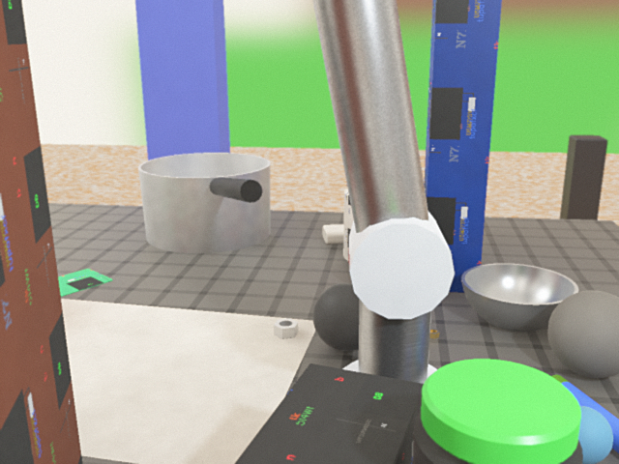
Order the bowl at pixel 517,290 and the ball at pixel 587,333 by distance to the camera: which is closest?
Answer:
The ball.
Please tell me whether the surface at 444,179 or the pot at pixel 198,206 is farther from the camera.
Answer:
The pot at pixel 198,206.
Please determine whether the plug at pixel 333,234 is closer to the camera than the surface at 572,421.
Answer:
No.
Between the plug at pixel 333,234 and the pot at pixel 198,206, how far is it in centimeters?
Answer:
Approx. 17.1 centimetres.
